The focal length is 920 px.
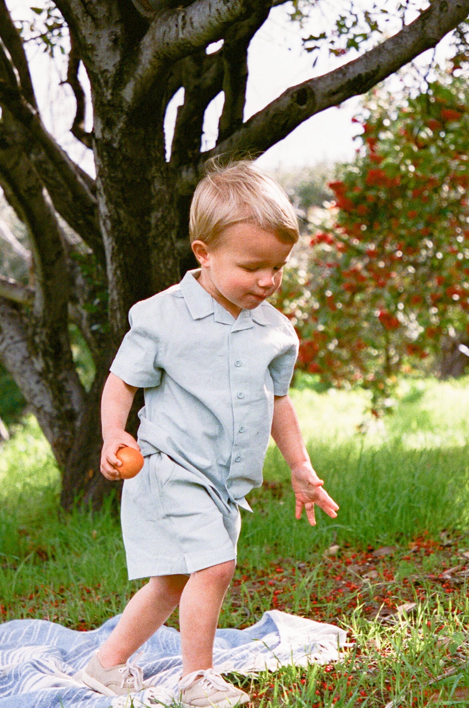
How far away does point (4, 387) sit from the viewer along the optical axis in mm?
20743

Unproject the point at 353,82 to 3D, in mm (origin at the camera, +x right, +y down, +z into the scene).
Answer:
(526, -1197, 4083)

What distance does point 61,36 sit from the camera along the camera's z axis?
6236 millimetres

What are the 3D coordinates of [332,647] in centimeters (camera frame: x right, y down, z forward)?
(29, 88, 275)

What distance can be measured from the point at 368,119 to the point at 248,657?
3.75 meters

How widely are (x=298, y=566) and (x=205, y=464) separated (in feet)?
4.58

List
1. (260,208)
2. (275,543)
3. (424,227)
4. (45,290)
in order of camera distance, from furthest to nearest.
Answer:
(424,227) > (45,290) > (275,543) > (260,208)

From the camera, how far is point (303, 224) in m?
12.5

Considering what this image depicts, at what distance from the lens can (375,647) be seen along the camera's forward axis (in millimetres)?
2732

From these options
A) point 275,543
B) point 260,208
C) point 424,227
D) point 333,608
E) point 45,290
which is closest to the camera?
point 260,208

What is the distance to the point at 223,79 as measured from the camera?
4.54 meters

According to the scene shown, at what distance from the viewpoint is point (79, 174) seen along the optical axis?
525cm

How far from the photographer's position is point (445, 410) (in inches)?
360

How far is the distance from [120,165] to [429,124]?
2.40 m

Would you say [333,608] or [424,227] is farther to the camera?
[424,227]

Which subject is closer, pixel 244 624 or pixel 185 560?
pixel 185 560

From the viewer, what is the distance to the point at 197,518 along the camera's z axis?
2542 mm

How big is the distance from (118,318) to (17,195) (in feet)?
3.34

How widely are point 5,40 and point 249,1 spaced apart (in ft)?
8.54

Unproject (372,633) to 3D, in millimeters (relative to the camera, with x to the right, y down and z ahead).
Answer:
(425, 858, 2826)

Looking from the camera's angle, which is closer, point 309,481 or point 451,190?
point 309,481

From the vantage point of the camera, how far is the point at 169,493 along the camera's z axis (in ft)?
8.45

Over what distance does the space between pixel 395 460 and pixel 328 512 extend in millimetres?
2748
